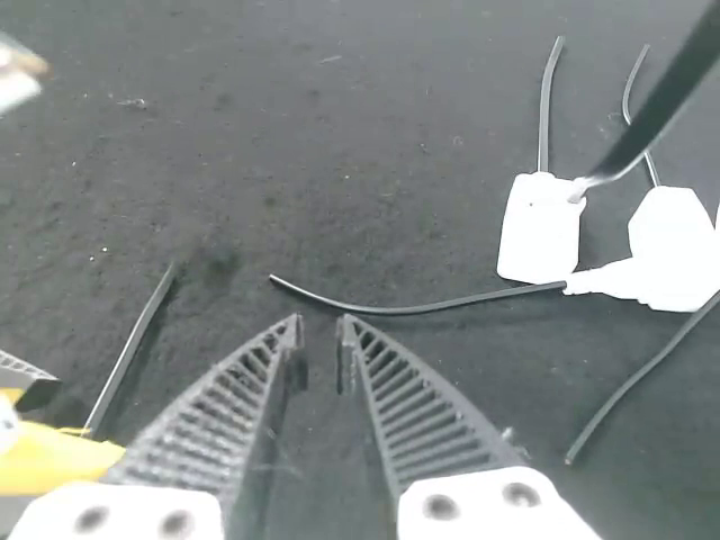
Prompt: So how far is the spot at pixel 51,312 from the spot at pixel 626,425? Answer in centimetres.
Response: about 23.4 centimetres

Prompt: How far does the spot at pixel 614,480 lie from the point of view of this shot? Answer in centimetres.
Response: about 17.6 centimetres

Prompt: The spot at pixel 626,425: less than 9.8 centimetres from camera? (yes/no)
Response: no

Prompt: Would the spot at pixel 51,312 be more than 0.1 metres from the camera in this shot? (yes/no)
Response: yes

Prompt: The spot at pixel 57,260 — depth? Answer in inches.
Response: about 9.2 inches

